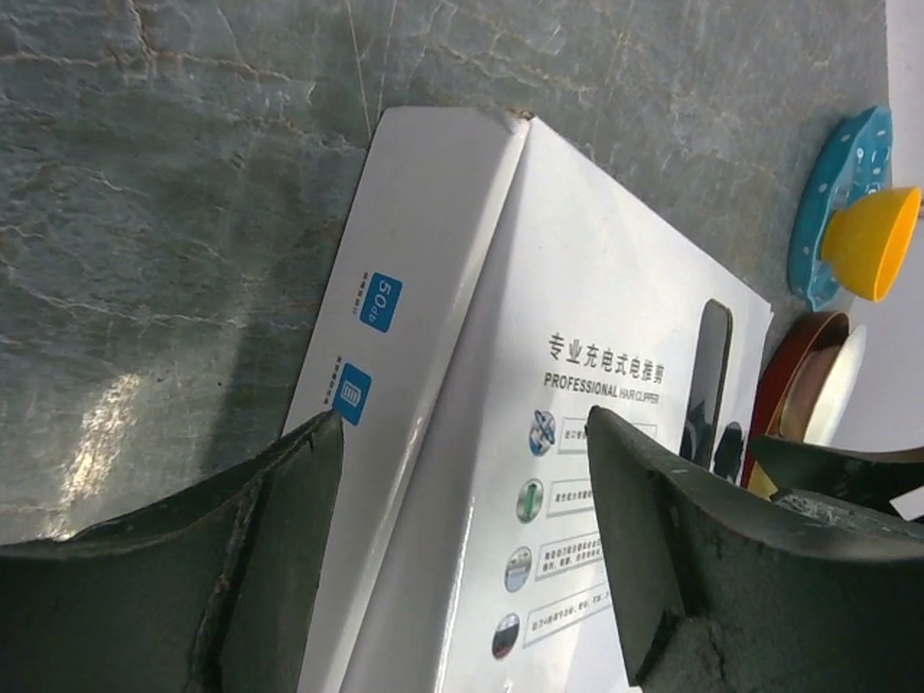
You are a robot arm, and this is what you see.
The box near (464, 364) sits 1.5 cm from the gripper's fingertips.
